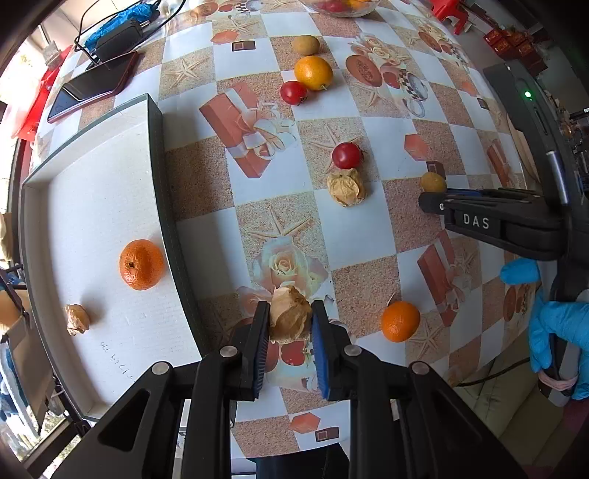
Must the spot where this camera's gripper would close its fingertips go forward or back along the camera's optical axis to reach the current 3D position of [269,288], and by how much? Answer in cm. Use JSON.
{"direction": "forward", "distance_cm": 3.8}

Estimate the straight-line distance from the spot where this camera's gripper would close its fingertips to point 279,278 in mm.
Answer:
42

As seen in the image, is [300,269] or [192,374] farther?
[300,269]

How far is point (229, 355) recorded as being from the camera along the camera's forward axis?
0.072m

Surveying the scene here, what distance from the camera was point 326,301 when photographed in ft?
0.564

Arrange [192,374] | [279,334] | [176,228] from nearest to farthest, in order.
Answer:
[192,374]
[279,334]
[176,228]

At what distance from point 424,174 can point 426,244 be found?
0.222 feet

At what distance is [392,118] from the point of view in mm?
175

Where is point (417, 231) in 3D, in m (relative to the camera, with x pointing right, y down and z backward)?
(0.115, -0.018, -0.180)

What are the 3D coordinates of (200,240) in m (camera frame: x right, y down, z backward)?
(-0.068, -0.009, -0.163)

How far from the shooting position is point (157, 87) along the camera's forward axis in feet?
0.504

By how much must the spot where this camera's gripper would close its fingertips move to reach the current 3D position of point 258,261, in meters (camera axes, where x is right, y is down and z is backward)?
(-0.022, -0.027, -0.037)

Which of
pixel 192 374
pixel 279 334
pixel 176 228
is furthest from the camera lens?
pixel 176 228

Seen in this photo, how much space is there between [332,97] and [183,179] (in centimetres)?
15.0

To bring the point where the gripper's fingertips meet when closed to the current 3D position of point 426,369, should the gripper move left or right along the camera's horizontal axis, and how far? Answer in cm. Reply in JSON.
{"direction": "right", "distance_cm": 4.8}

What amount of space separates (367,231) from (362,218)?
0.012m

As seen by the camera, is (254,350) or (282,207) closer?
(254,350)

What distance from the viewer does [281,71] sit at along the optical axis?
16.4 centimetres

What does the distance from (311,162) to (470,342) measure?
10.70 inches

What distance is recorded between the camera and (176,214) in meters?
0.161

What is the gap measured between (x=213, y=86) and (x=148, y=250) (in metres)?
0.156

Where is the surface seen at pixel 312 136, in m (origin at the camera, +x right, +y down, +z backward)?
(0.019, -0.095, -0.169)

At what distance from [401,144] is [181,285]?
219mm

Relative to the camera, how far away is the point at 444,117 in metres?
0.181

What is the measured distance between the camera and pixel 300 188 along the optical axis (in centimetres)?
16.9

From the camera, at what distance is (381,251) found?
0.578 feet

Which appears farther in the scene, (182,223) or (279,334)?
(182,223)
